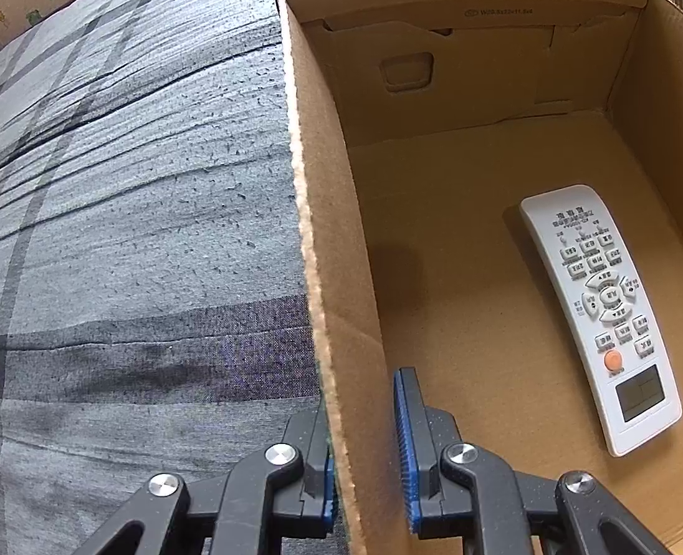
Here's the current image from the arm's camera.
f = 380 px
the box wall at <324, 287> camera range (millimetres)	82
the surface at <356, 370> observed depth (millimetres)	86
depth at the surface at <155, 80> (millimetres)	332
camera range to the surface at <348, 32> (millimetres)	161
